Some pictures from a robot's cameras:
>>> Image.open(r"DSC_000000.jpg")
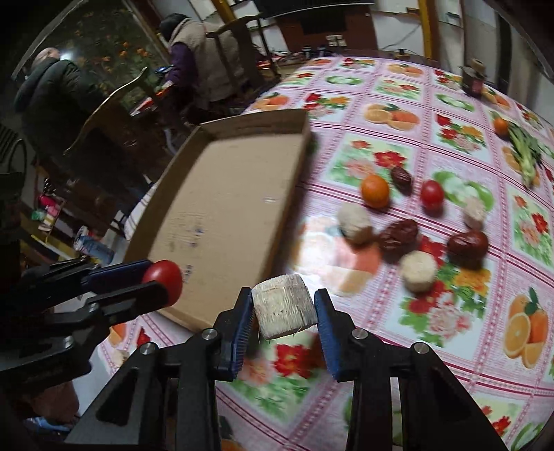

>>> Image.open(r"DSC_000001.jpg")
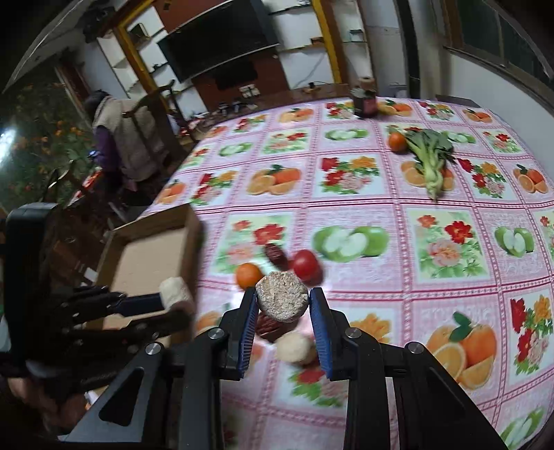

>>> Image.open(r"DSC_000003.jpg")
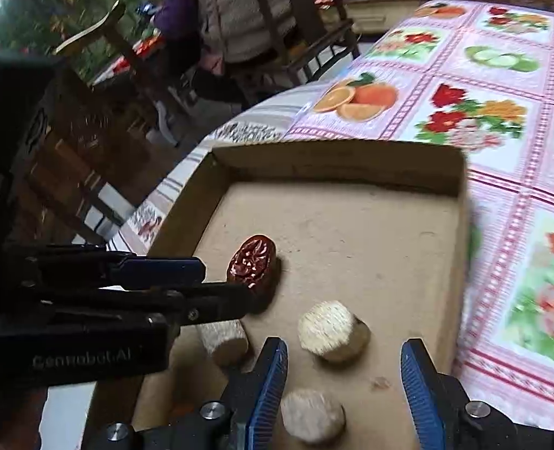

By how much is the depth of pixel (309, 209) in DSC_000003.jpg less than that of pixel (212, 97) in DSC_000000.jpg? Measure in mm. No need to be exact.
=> 852 mm
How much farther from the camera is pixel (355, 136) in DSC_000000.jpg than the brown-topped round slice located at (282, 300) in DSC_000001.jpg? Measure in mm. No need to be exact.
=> 150 mm
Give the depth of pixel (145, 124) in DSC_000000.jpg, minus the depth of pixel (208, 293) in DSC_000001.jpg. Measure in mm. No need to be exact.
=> 1005 mm
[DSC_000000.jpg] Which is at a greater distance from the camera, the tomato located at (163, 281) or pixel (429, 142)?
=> pixel (429, 142)
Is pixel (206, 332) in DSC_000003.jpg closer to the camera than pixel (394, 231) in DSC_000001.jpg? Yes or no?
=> yes
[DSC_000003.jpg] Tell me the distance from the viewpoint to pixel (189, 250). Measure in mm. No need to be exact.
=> about 271 mm
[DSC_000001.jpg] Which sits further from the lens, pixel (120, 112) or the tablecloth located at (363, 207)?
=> pixel (120, 112)
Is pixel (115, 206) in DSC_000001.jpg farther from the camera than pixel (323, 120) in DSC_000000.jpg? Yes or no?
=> yes
